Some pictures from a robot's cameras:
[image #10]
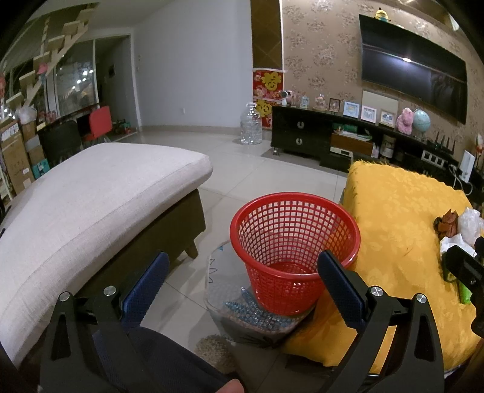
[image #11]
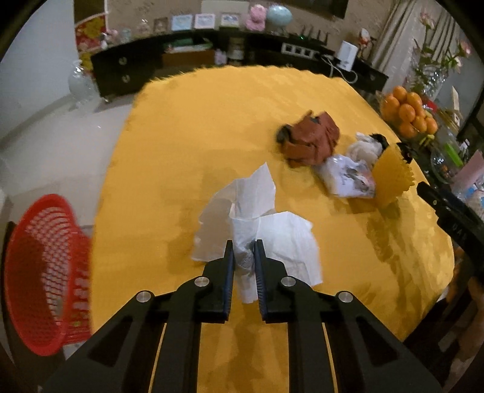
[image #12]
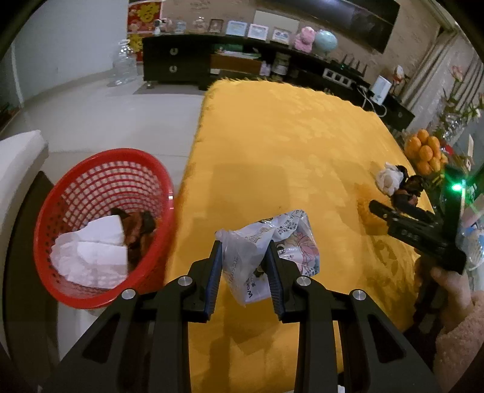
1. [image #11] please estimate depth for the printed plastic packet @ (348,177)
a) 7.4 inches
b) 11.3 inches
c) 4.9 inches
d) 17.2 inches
a
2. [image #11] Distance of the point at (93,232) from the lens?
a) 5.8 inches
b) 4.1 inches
a
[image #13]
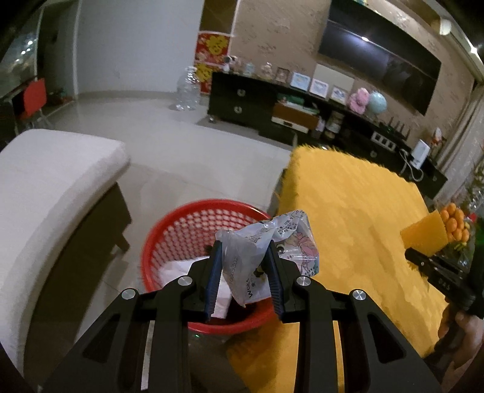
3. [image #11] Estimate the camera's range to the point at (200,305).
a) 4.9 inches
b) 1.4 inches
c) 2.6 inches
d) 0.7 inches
c
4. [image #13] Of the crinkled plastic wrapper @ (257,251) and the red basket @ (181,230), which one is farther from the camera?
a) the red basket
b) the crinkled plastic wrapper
a
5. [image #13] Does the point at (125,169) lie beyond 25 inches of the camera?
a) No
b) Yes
a
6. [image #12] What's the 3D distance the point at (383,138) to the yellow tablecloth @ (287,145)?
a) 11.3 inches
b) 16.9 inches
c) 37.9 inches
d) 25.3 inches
b
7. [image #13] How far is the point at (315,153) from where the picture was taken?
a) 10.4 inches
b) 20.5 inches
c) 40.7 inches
b
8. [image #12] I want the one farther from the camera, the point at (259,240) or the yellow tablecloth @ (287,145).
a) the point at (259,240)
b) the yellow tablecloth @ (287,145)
b
